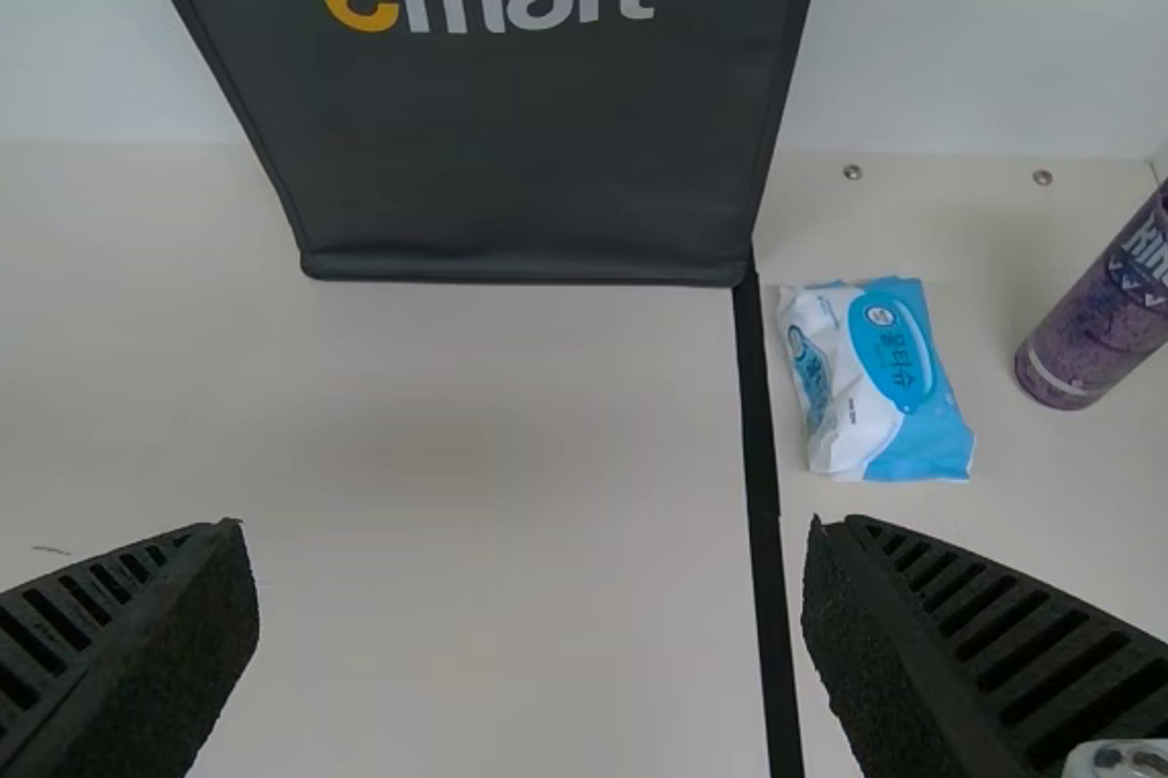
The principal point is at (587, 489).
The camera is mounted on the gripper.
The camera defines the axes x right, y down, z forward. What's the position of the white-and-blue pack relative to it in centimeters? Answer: 15.9, -5.5, 44.2
